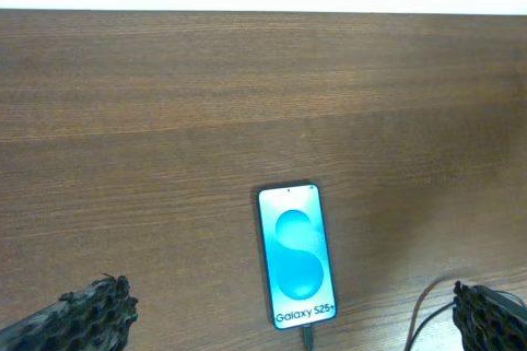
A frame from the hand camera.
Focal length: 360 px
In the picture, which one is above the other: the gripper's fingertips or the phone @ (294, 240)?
In the picture, the phone @ (294, 240) is above the gripper's fingertips.
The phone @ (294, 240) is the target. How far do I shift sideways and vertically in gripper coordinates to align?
Go 0.8 cm to the left and 17.6 cm down.
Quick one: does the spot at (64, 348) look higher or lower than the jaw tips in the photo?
The spot at (64, 348) is lower in the photo.
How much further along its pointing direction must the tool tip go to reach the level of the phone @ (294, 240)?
Looks like 26.6 cm.
